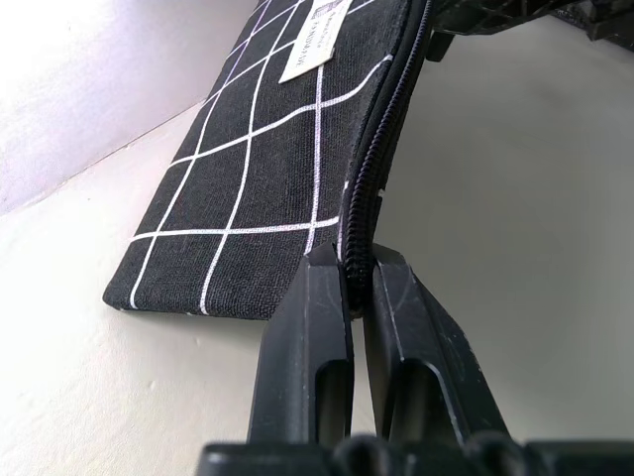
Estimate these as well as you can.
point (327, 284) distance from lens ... 74 millimeters
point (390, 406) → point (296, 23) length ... 169 millimeters
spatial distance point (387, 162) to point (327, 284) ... 38 millimeters
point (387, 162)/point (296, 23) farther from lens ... point (296, 23)
